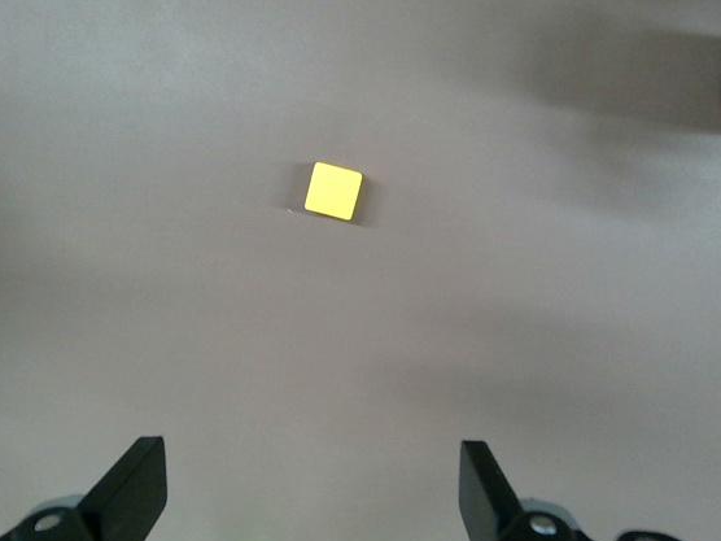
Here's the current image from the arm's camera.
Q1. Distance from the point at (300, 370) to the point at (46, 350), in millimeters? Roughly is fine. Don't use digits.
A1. Three hundred twelve millimetres

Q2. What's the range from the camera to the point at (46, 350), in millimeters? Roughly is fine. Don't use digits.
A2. Six hundred two millimetres

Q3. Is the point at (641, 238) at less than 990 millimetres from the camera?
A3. Yes

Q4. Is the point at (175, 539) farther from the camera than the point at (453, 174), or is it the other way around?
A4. The point at (175, 539)

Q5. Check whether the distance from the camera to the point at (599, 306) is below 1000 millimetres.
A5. Yes

